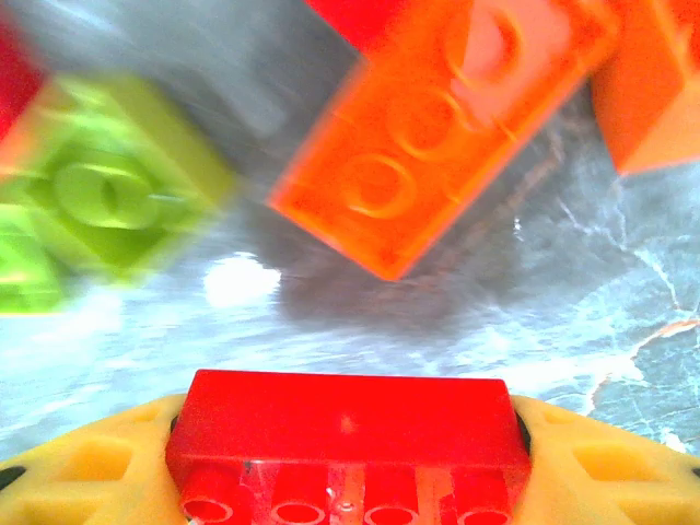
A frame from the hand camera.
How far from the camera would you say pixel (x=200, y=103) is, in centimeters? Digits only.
9.5

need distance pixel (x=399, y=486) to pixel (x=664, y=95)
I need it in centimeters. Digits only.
7.3

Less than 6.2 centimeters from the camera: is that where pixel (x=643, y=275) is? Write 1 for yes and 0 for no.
0

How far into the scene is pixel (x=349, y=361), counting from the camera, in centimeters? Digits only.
12.8

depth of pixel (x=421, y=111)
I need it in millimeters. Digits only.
80

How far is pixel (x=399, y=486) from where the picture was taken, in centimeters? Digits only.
6.7

